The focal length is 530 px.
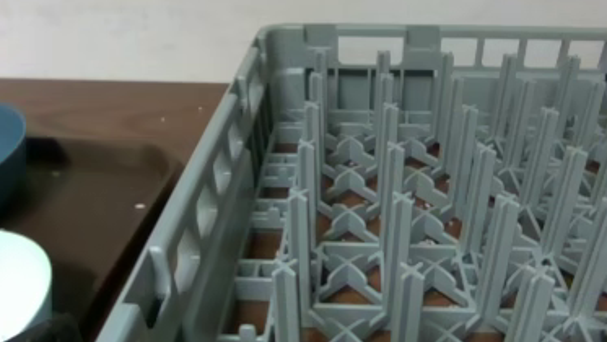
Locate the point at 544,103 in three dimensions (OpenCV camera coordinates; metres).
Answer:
(0.226, -0.063, 0.481)

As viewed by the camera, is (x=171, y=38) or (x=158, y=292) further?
(x=171, y=38)

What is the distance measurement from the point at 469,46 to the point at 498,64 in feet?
0.112

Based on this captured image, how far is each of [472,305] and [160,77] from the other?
0.466 m

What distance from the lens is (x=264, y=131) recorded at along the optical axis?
17.93 inches

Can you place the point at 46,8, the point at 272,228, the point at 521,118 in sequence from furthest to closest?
the point at 46,8
the point at 521,118
the point at 272,228

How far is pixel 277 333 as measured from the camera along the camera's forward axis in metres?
0.238

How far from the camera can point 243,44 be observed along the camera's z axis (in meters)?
0.601

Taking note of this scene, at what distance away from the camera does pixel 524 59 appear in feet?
1.562

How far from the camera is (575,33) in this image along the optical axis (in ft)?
1.501

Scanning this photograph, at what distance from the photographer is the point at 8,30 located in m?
0.625

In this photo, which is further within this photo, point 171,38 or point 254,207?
point 171,38

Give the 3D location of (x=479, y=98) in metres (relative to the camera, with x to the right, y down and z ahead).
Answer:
(0.168, -0.069, 0.492)

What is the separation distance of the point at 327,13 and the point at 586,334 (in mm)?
410

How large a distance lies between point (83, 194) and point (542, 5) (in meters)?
0.481

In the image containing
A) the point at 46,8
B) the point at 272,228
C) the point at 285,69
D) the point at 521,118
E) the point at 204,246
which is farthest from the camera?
the point at 46,8

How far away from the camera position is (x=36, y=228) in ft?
1.305

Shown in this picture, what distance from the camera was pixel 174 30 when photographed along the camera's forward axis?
601 millimetres

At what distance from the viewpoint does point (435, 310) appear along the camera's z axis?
0.988ft

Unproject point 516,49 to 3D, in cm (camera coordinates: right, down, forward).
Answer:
(19.7, -11.2, 47.3)

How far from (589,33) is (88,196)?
0.452m

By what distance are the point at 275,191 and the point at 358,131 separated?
0.367 ft
